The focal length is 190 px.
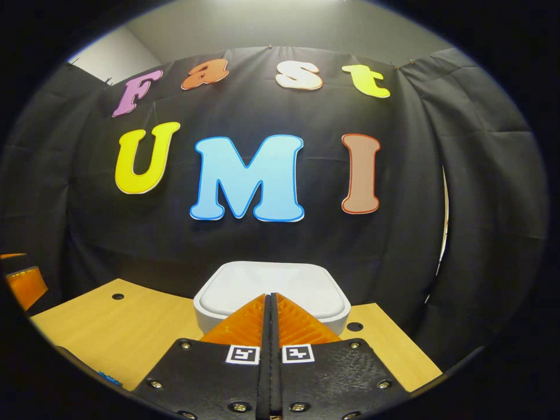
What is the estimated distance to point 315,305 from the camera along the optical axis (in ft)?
0.634

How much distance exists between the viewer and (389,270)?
1.893ft

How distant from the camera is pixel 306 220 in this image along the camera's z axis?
0.550m

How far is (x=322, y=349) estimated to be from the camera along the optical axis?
60 millimetres

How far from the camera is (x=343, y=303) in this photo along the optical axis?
19.7cm

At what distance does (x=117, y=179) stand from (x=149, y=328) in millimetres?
607

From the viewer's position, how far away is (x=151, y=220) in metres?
0.538

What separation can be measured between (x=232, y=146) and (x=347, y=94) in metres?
0.493

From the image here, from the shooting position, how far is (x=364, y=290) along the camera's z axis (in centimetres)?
59.2

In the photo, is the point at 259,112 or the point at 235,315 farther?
the point at 259,112

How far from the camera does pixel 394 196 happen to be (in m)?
0.567

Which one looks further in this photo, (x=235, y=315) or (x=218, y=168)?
(x=218, y=168)

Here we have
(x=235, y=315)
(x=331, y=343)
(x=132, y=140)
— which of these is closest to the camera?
(x=331, y=343)

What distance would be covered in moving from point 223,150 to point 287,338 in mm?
561

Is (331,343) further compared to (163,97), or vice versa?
(163,97)

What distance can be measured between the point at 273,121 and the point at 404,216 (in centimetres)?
57.8

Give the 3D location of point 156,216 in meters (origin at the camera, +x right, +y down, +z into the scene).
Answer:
(-0.422, 0.023, 0.538)

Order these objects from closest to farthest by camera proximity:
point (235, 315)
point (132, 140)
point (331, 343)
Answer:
1. point (331, 343)
2. point (235, 315)
3. point (132, 140)

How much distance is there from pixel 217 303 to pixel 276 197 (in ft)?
1.260

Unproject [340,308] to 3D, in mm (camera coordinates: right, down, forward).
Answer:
(74, 131, 183)

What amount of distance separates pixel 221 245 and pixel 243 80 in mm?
694

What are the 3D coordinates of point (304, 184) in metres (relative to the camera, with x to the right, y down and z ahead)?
(0.071, -0.086, 0.538)

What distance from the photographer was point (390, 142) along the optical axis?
0.547 metres
